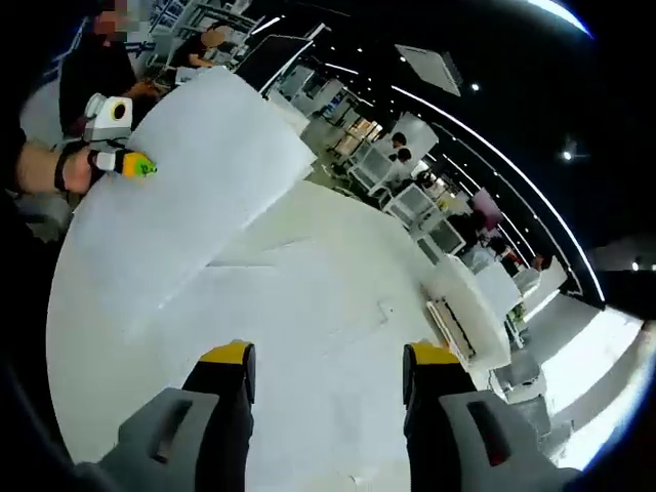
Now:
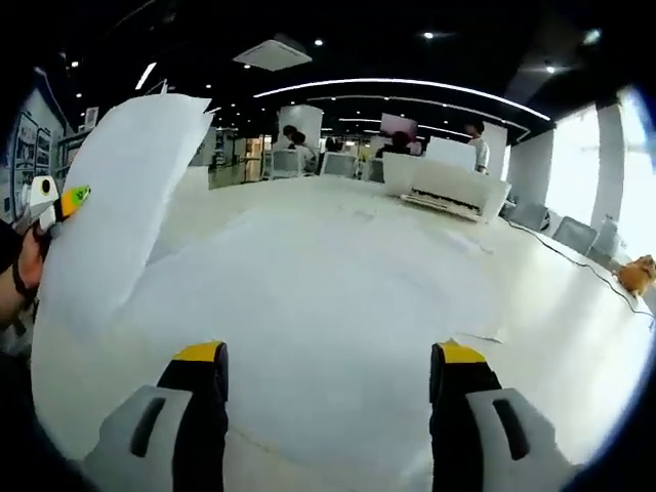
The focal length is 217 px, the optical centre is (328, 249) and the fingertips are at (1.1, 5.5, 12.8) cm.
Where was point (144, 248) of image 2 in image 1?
[196, 267]
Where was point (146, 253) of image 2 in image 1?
[195, 271]
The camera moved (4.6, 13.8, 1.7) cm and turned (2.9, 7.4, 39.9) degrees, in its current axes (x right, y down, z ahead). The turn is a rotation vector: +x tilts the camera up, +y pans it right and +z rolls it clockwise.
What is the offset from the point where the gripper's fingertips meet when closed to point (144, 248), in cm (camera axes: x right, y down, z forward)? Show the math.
In image 1: (196, 267)
Lens distortion: too large to triangulate
Depth by eye ≈ 14.4 cm
Right of the camera ≈ -16.8 cm
Down from the camera ≈ -0.1 cm
Offset = (right, down, depth) − fingertips = (-16.8, -0.1, 14.4) − (1.1, 5.5, 12.8) = (-17.9, -5.6, 1.6) cm
Is that point where the fingertips would close? no
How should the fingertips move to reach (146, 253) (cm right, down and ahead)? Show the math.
In image 1: (195, 271)
Lens distortion: too large to triangulate
Depth by eye ≈ 14.8 cm
Right of the camera ≈ -17.0 cm
Down from the camera ≈ 0.4 cm
Offset = (right, down, depth) − fingertips = (-17.0, 0.4, 14.8) − (1.1, 5.5, 12.8) = (-18.1, -5.1, 2.0) cm
Is that point where the fingertips would close? no
